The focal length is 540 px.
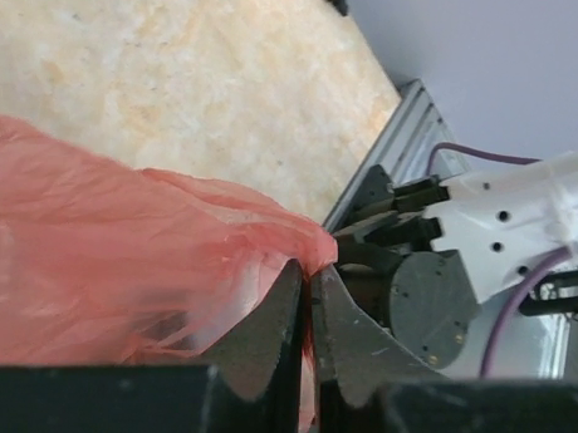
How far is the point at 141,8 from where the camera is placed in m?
0.49

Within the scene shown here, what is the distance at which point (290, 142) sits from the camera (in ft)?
1.96

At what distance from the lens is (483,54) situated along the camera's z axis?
0.76 m

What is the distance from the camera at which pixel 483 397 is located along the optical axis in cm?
3.3

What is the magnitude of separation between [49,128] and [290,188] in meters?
0.25

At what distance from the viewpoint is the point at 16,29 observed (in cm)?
40.5

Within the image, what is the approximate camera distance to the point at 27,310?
1.008 ft

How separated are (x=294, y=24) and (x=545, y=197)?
0.43 metres

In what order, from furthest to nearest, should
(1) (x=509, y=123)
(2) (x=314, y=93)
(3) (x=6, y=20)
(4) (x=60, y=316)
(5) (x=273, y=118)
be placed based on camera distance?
(1) (x=509, y=123)
(2) (x=314, y=93)
(5) (x=273, y=118)
(3) (x=6, y=20)
(4) (x=60, y=316)

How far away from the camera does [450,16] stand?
2.440 ft

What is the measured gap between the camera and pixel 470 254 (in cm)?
32.3

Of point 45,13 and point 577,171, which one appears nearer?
point 577,171

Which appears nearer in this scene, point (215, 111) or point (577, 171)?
point (577, 171)

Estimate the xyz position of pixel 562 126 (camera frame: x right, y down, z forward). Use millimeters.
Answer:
(400, -132, 774)

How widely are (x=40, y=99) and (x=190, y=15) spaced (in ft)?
0.61

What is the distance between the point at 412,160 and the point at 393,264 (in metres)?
0.53

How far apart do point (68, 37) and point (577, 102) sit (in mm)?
659

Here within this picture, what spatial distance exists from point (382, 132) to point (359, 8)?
0.21 m

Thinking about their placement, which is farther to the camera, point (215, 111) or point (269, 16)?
point (269, 16)

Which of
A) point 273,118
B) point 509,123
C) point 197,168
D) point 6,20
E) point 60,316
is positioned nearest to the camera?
point 60,316

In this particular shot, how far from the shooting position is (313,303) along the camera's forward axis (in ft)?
0.38

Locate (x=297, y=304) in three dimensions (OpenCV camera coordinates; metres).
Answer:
(0.002, 0.018, 0.113)

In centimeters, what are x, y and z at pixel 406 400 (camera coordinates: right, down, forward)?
(0.7, 1.1, 3.2)
